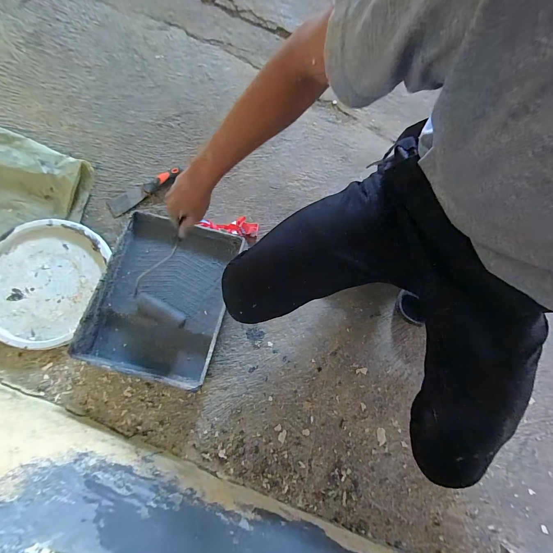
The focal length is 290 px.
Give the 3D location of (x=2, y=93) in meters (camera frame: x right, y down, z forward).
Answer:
(-0.759, -0.508, 0.811)

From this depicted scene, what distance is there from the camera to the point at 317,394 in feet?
2.222

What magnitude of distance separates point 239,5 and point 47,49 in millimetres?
569

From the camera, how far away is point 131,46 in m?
0.843

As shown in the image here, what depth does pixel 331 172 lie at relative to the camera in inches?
31.02

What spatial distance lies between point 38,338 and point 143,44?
841mm

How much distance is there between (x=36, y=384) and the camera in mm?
656

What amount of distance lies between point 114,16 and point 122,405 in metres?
1.101

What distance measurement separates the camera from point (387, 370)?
69.8 centimetres

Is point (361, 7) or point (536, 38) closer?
point (536, 38)

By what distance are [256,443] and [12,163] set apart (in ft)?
2.957

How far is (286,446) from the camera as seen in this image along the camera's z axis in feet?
2.149

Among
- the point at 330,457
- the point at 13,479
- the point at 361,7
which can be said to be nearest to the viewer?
the point at 361,7

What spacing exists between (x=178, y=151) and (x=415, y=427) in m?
0.836

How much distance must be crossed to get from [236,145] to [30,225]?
2.045 ft

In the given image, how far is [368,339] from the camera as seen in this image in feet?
2.320

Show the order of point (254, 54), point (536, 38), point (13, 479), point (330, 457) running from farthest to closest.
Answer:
point (254, 54) → point (330, 457) → point (13, 479) → point (536, 38)

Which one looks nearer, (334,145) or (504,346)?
(504,346)

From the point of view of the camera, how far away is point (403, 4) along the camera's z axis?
0.170 metres

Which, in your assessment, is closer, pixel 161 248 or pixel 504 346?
pixel 504 346

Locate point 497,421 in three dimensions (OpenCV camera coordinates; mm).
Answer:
(359, 235, 476)

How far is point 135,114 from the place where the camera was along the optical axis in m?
0.800

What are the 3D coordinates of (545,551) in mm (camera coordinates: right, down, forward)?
(597, 609, 648)
